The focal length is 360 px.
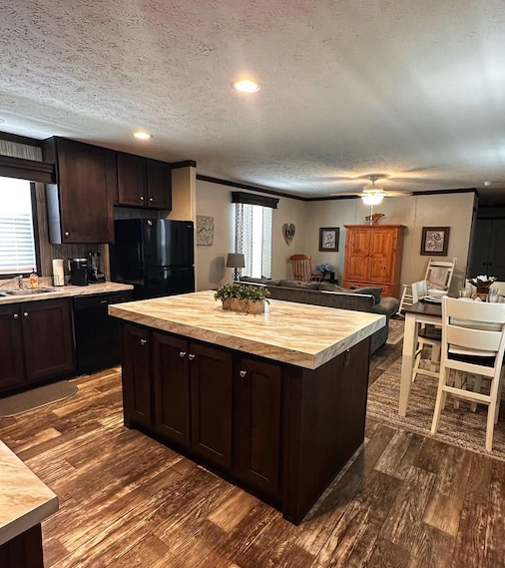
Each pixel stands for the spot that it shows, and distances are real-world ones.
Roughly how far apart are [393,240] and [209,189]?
3670mm

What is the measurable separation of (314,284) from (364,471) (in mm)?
2742

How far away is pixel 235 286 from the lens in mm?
2636

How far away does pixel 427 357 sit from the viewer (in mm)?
4509

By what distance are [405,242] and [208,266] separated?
4.05 meters

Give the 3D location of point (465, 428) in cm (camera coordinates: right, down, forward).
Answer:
(172, 117, 284)

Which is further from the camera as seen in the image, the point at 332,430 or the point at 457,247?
the point at 457,247

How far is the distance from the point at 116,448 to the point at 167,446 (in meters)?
0.35

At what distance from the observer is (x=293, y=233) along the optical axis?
8.31m

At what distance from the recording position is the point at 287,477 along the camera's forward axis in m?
1.83

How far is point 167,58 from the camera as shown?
2.11m

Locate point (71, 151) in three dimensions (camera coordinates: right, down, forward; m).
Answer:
(-1.88, -1.37, 3.90)

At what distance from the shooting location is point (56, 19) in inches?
69.5

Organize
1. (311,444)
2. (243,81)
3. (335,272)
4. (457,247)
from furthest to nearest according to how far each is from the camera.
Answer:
(335,272) → (457,247) → (243,81) → (311,444)

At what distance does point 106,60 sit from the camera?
2.15 metres

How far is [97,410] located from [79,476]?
915 mm

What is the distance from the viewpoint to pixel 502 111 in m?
2.76

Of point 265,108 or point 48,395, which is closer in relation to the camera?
point 265,108

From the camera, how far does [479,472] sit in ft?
7.46

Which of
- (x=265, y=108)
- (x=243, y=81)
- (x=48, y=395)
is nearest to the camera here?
(x=243, y=81)

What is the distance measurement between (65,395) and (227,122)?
9.43 ft

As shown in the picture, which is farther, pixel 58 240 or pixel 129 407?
pixel 58 240

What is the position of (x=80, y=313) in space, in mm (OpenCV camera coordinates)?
(-1788, 320, 3806)
